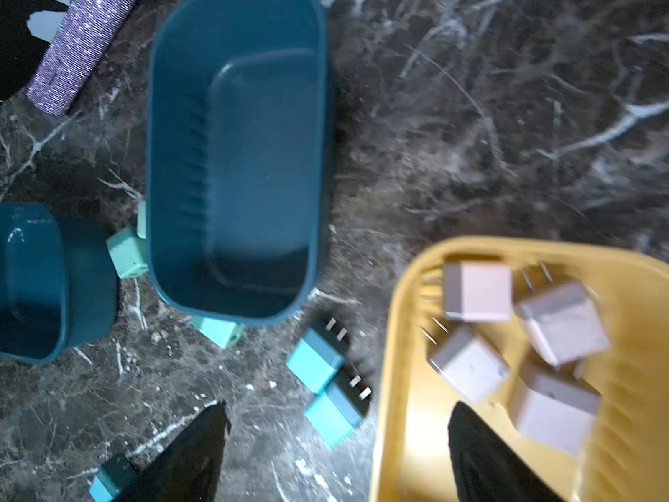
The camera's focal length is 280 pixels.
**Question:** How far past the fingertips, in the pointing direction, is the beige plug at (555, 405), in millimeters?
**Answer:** about 67 millimeters

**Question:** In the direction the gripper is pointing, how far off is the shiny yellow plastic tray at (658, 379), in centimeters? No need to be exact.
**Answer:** about 6 centimeters

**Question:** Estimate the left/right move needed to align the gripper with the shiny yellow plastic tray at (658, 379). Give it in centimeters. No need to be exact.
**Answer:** 20 centimeters to the right

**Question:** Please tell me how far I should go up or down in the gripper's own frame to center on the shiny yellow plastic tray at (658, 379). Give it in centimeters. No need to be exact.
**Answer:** 5 centimeters down

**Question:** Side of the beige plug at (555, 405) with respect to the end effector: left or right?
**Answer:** right

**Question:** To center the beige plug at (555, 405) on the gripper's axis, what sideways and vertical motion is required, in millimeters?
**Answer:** 150 millimeters to the right, then 82 millimeters down

